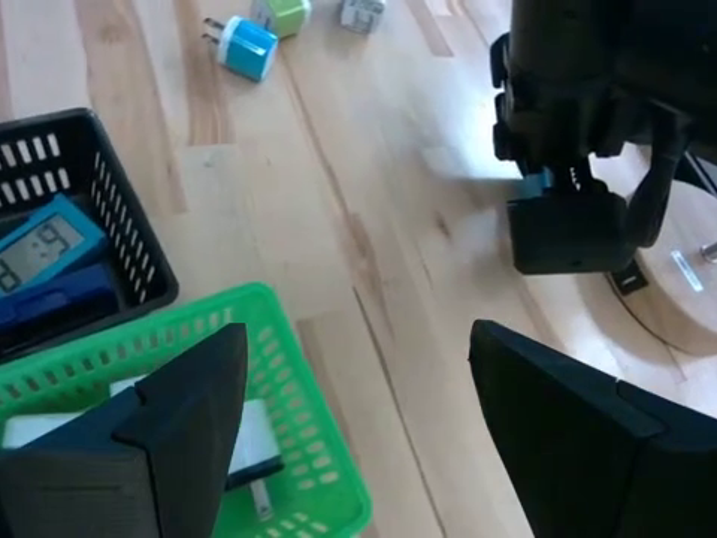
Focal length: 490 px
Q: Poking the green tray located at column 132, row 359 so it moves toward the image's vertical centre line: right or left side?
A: left
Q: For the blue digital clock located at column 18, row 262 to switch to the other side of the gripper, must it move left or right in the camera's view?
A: right
